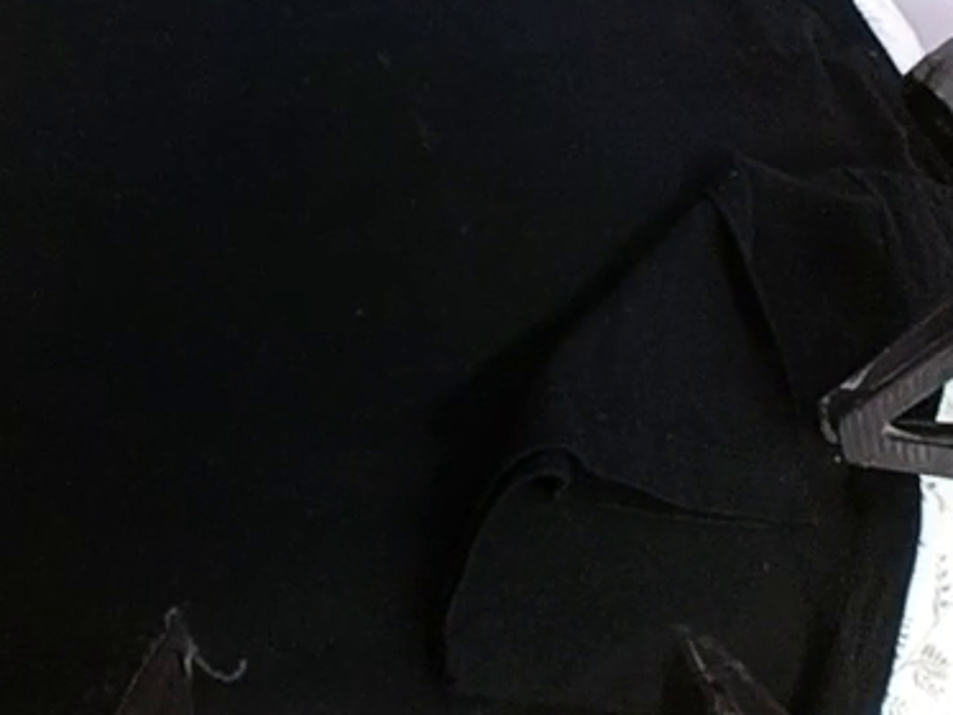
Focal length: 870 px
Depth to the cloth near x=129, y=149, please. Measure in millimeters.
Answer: 210 mm
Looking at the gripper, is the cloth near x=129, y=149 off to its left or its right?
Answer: Left
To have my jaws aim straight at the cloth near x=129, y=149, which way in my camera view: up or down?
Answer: Up
